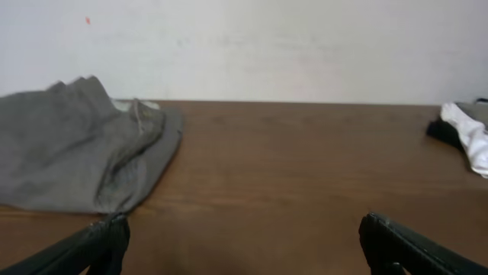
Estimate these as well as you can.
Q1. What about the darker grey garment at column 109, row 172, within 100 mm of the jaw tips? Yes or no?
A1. no

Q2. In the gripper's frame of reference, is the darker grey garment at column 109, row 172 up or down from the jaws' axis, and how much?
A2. 96 mm down

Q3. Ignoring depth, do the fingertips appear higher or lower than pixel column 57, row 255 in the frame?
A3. higher

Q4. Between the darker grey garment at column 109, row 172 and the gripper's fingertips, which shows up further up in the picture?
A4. the darker grey garment at column 109, row 172

